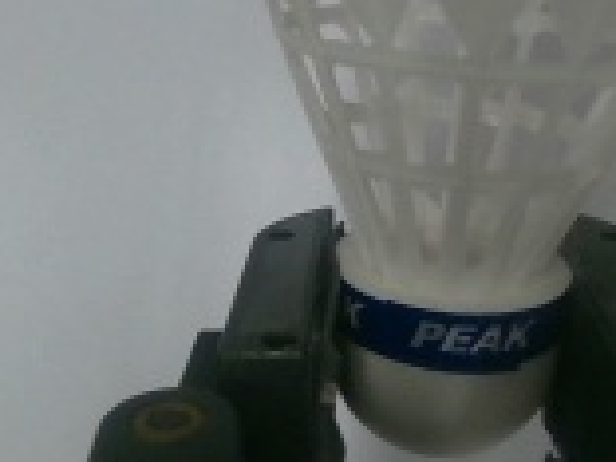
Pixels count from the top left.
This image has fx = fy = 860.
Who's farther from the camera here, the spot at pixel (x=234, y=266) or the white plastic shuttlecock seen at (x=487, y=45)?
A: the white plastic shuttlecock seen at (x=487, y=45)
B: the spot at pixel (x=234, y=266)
B: the spot at pixel (x=234, y=266)

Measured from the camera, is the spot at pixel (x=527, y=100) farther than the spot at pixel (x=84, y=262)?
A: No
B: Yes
A: No

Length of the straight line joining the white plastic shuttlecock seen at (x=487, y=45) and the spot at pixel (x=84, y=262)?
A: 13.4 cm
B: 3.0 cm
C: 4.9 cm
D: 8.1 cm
A: 13.4 cm

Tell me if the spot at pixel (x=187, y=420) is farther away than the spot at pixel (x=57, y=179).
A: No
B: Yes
A: No

